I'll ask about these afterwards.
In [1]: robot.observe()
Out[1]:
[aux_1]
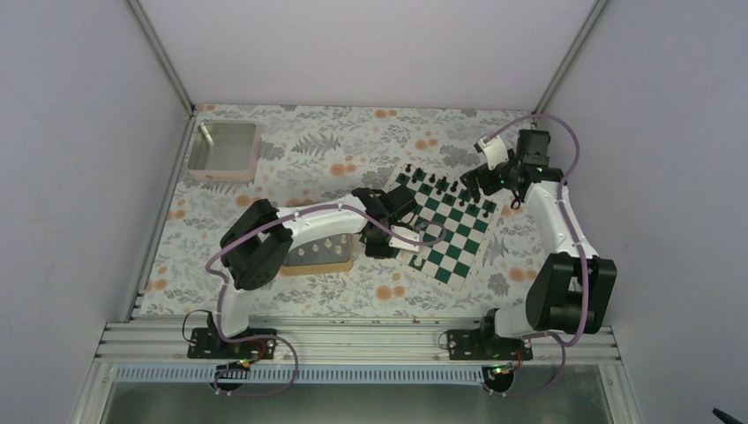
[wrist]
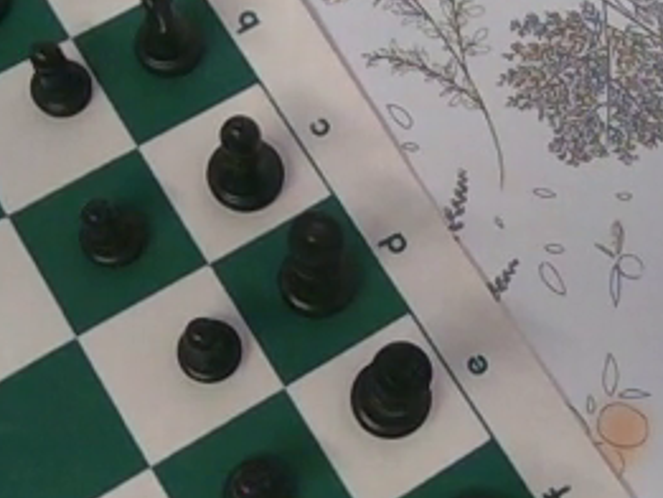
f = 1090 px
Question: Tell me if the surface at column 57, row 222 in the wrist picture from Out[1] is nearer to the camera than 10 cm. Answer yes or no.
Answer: No.

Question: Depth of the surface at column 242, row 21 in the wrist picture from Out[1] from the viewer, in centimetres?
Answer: 30.0

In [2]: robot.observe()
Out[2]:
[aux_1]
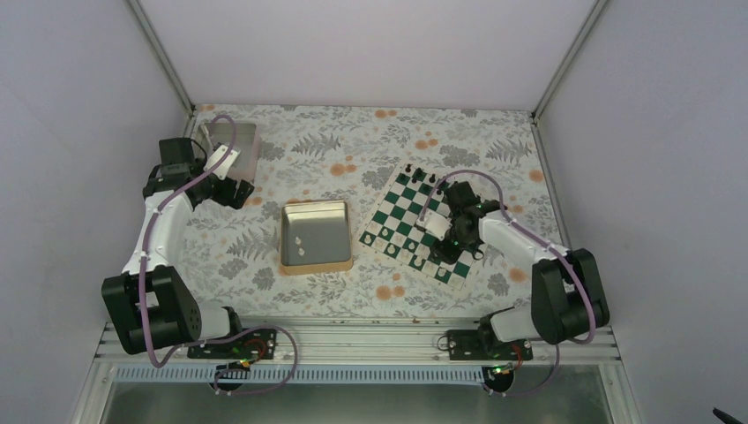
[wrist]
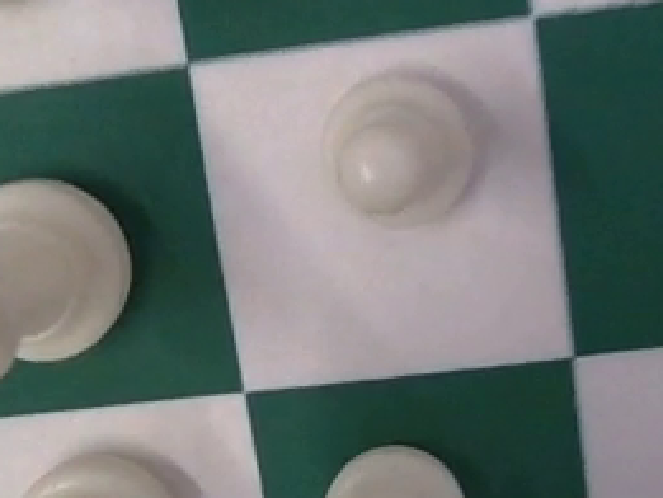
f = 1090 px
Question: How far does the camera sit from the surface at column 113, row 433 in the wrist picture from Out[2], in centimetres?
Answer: 12.8

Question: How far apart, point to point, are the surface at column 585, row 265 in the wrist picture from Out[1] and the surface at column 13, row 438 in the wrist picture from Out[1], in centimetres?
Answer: 14.8

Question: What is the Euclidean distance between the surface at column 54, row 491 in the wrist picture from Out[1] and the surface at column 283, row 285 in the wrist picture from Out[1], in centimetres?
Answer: 7.3

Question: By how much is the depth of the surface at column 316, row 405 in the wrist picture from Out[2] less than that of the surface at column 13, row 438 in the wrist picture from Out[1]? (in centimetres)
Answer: 14.0

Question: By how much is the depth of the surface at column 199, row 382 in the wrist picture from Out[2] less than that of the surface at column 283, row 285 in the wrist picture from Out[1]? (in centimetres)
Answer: 14.4

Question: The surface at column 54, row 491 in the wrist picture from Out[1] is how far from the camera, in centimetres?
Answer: 26.0

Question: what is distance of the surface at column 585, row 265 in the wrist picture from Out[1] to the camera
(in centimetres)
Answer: 28.0

